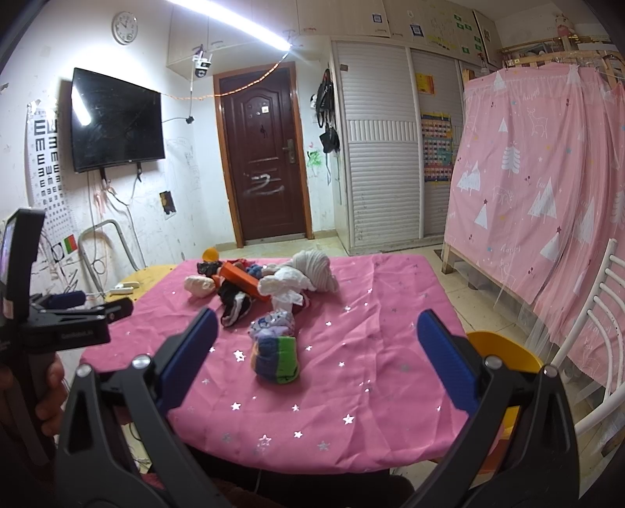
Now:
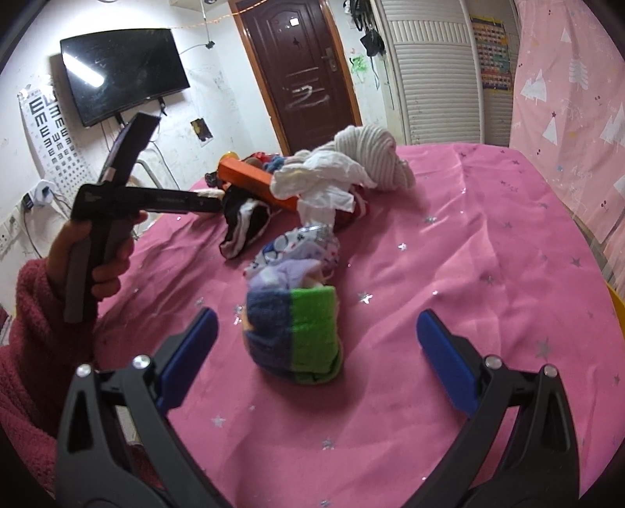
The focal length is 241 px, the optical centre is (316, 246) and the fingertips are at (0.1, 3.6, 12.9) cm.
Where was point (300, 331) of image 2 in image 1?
[282, 353]
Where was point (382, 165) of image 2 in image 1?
[320, 278]
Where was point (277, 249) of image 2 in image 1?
[267, 321]
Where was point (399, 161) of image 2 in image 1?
[330, 275]
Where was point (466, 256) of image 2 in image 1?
[363, 327]
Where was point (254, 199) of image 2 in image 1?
[243, 292]
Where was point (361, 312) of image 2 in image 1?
[306, 354]
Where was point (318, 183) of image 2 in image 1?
[284, 288]
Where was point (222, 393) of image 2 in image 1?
[235, 394]
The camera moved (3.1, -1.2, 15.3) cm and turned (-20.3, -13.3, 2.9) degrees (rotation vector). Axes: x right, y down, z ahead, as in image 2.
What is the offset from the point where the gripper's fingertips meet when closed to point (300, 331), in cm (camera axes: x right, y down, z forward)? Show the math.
Match in image 1: (282, 353)
Lens distortion: too large to triangulate
Depth ≈ 9.7 cm
Right of the camera ≈ -0.7 cm
Down from the camera ≈ 3.6 cm
From the fingertips = (right, down, depth) - fingertips = (-0.7, 3.6, 9.7) - (0.1, 3.6, 12.9) = (-0.8, 0.0, -3.2) cm
Between the fingers? maybe
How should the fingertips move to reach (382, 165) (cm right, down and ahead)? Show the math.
Match in image 1: (320, 278)
Lens distortion: too large to triangulate
Depth ≈ 19.9 cm
Right of the camera ≈ 5.8 cm
Down from the camera ≈ -7.1 cm
From the fingertips = (right, down, depth) - fingertips = (5.8, -7.1, 19.9) - (0.1, 3.6, 12.9) = (5.7, -10.7, 7.0) cm
Between the fingers? no
